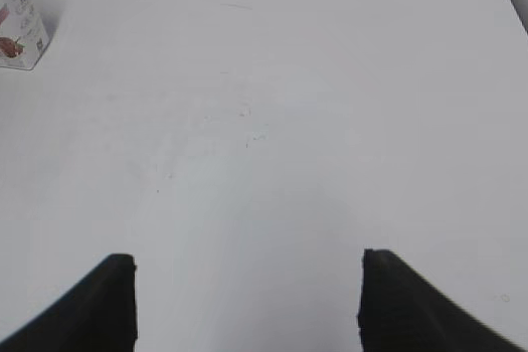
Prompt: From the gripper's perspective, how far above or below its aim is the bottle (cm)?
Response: 2 centimeters up

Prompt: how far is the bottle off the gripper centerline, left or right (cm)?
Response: 22 centimeters to the left

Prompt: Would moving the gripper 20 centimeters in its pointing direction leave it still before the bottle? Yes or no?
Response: Yes

